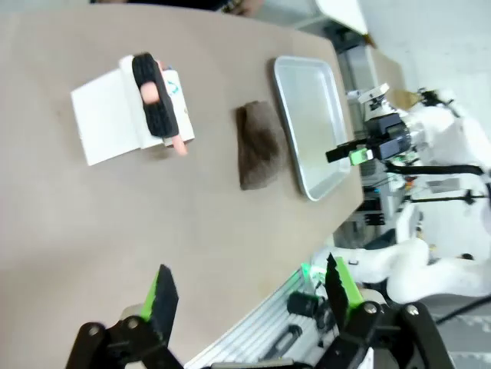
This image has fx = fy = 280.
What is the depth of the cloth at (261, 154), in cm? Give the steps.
Physical size ≈ 15.7 cm
Endpoints: (260, 102), (263, 186)
Size in pixels = √((263 - 260)² + (186 - 102)²) = 84 px
Depth = focal length × physical size / size in pixels = 280 × 15.7 / 84 = 52.3 cm
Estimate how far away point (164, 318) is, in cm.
11.1
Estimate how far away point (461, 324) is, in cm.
258.9
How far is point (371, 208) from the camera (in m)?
2.122
